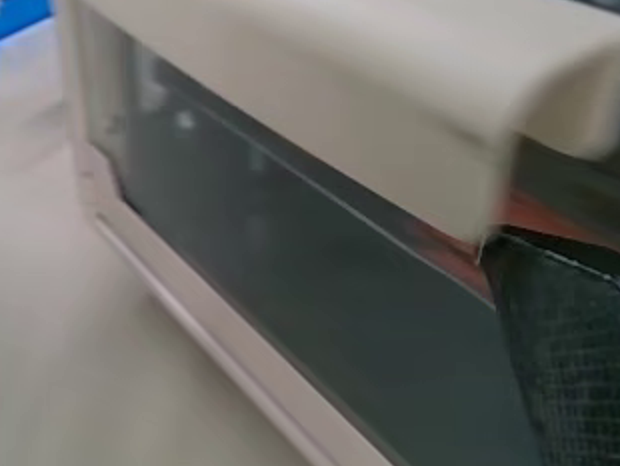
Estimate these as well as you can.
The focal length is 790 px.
Question: Depth ordering question: point (101, 223) in front of point (539, 403) relative to the camera?
A: No
B: Yes
Answer: A

Question: Depth ordering question: point (335, 85) in front of point (109, 237) relative to the camera?
A: Yes
B: No
Answer: A

Question: Depth ordering question: point (497, 95) in front of point (287, 11) relative to the camera?
A: No
B: Yes
Answer: B

Question: Need depth of point (57, 389) from the camera.
A: 0.593m
B: 0.063m
C: 0.133m
D: 0.280m
Answer: D

